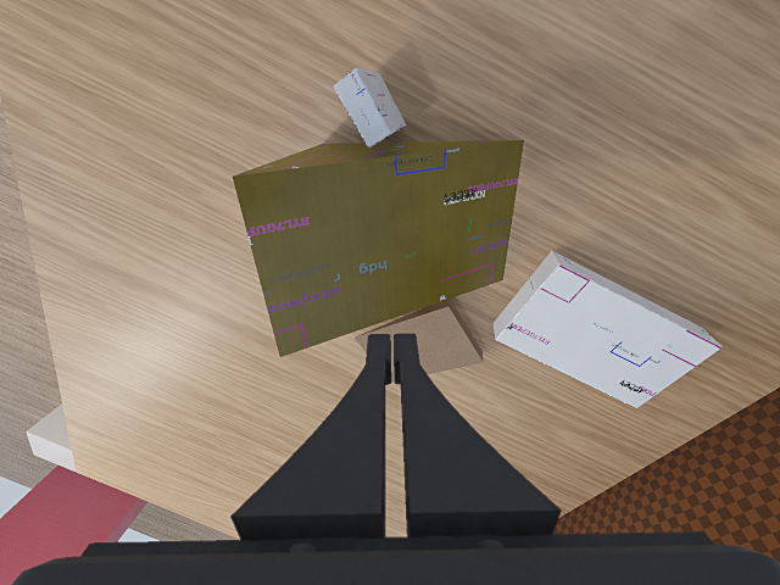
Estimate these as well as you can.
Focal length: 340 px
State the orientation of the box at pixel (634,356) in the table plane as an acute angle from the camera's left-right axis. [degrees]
Approx. 24°.

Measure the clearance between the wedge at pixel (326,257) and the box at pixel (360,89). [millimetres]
Approx. 4 millimeters.

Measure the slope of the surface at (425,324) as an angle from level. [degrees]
Approx. 8°.

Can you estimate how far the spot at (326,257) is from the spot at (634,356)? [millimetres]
Approx. 285 millimeters.

